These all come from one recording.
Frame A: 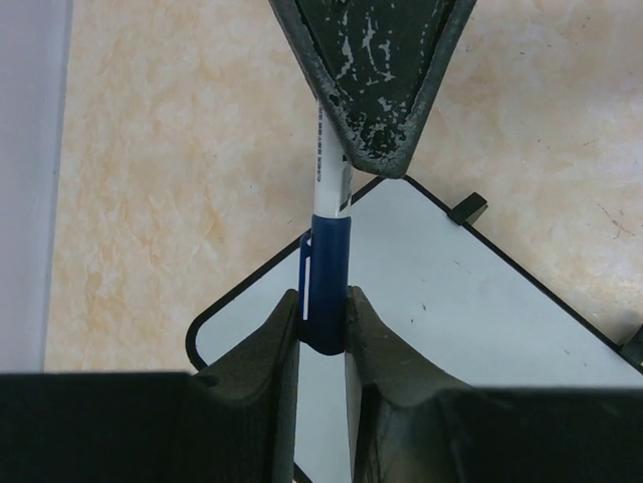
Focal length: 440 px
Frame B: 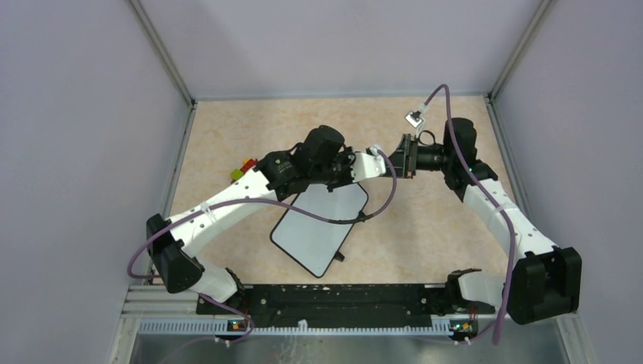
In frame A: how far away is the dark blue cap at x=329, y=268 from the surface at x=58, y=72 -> 591 millimeters
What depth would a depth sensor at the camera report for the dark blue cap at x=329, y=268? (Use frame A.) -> 120 millimeters
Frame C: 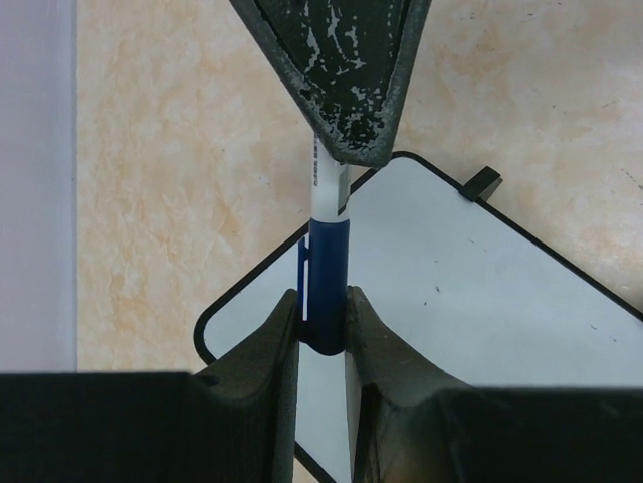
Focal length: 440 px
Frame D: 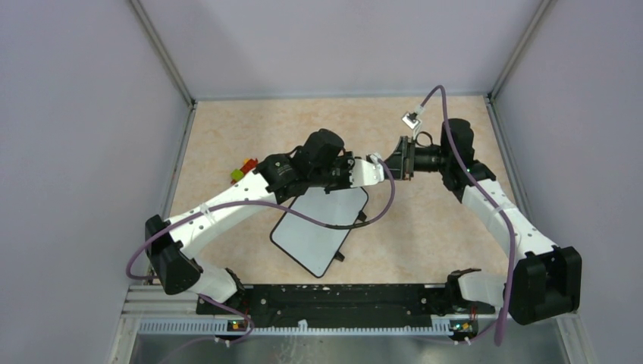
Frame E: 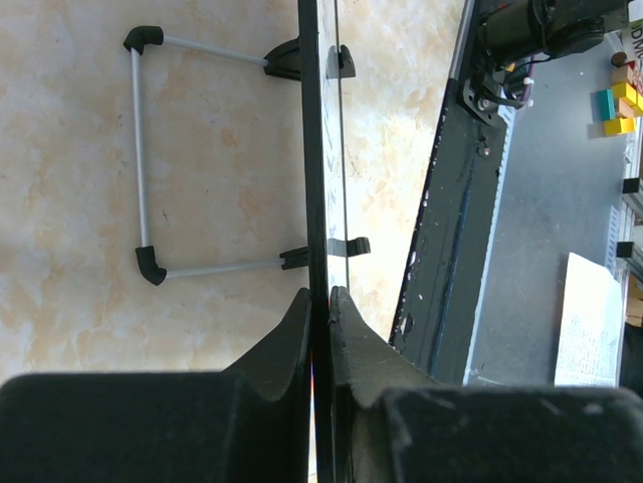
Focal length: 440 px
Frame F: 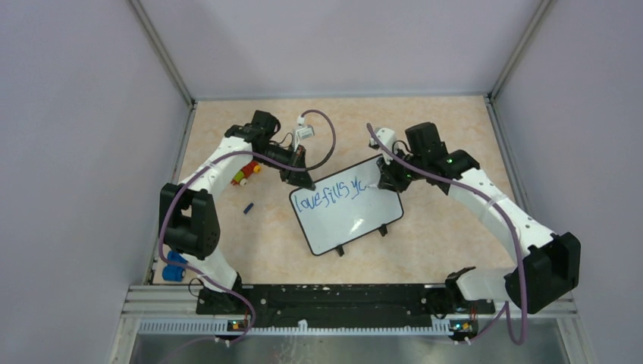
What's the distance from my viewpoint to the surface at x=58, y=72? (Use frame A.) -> 551 millimeters
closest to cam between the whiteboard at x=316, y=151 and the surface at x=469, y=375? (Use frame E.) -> the whiteboard at x=316, y=151
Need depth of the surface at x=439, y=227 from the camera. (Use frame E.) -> 452 millimeters
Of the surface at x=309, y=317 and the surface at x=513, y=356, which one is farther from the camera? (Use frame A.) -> the surface at x=513, y=356
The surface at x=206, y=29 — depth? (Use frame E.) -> 297 millimeters
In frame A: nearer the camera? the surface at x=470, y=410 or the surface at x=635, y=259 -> the surface at x=470, y=410
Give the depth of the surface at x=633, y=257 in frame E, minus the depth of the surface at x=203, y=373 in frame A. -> 683 millimeters
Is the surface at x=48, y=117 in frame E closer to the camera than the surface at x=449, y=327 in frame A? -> yes
